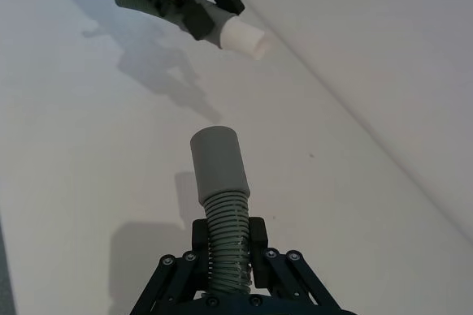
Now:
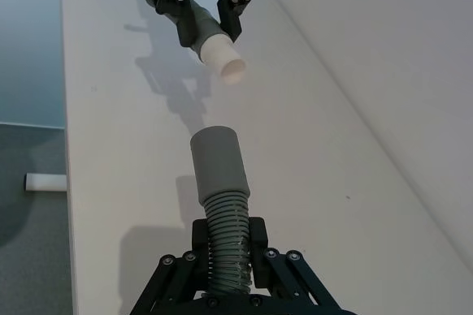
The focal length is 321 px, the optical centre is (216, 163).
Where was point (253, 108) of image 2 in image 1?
[200, 81]
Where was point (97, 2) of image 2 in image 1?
out of view
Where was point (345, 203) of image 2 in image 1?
[310, 165]
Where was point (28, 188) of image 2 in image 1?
out of view
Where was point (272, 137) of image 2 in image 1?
[225, 109]
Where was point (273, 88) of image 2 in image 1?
[219, 58]
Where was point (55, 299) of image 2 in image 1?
out of view
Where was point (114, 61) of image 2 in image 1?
[33, 52]
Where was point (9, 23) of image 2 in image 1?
out of view
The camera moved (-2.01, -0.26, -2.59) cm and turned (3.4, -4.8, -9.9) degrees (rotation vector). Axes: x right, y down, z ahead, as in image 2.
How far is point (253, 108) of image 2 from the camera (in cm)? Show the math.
Match in image 1: (200, 81)
Lens distortion: small
Without the rotation = (200, 81) rotated by (-3.4, 4.8, 9.9) degrees = (239, 102)
Disparity in x = 239 − 253 = -14 px
Pixels from centre = 239 − 216 = 23 px
Depth = (focal length × move right − pixels from centre × move ahead) / disparity = (321 × (-2.01) − 23 × (-2.59)) / (-14) = (-645.21 − (-59.57)) / (-14) = -585.64 / (-14) = 41.8 cm
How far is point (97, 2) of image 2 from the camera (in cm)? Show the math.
Match in image 1: out of view, so can't triangulate
Estimated depth ≈ 43.3 cm
